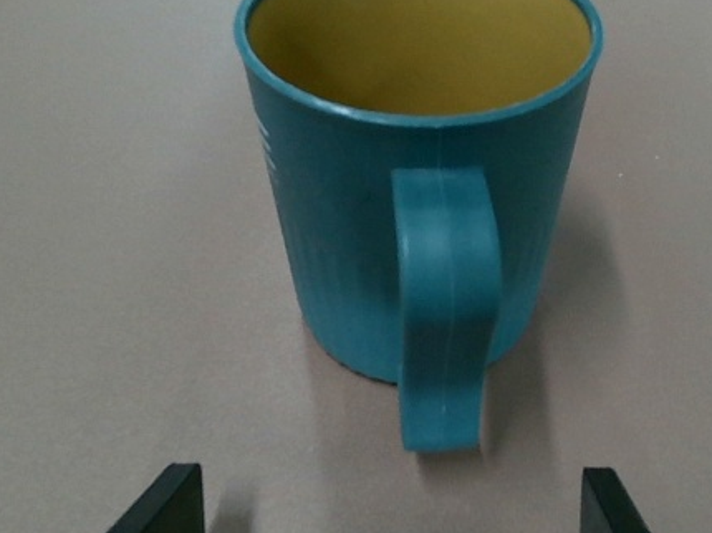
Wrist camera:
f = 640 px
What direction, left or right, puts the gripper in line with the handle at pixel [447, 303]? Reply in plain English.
Relative to my fingers, the handle at pixel [447, 303] is on my right.
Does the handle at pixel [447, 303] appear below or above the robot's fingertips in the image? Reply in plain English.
The handle at pixel [447, 303] appears above the robot's fingertips in the image.
